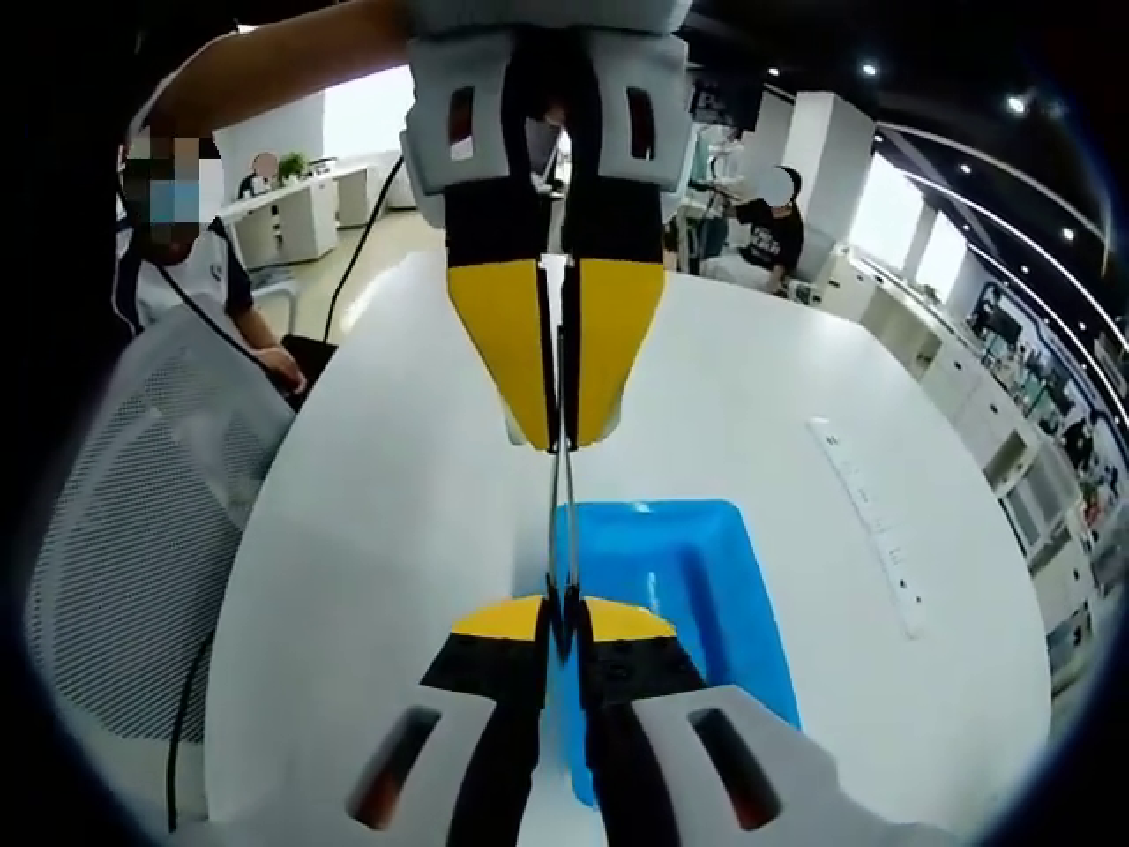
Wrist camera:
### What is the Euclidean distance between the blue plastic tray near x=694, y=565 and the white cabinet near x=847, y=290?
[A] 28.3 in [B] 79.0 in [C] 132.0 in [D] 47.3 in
[C]

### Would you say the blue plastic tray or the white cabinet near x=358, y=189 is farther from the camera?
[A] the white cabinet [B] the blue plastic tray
[A]

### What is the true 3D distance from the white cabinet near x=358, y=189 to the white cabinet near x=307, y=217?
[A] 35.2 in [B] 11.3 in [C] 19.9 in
[A]

